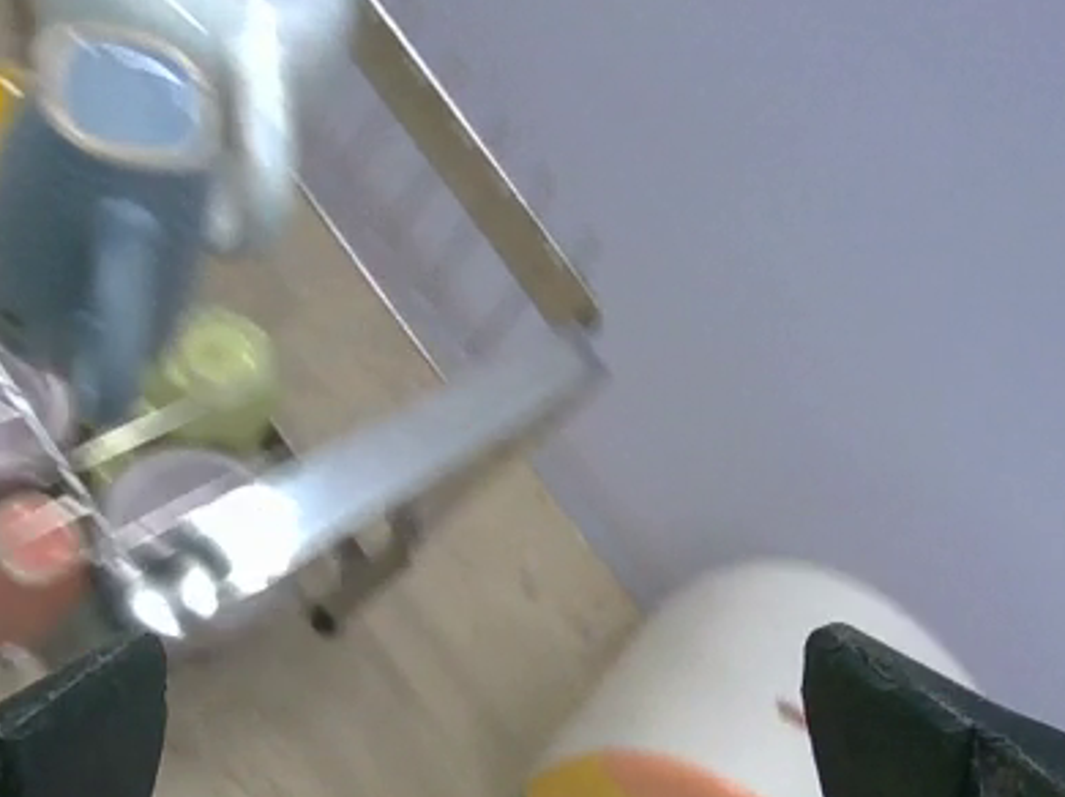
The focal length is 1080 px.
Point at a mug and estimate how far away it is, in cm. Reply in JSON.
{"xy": [94, 195], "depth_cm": 26.8}
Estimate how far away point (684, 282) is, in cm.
64.4
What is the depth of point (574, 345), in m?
0.33
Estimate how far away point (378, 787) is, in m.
0.68
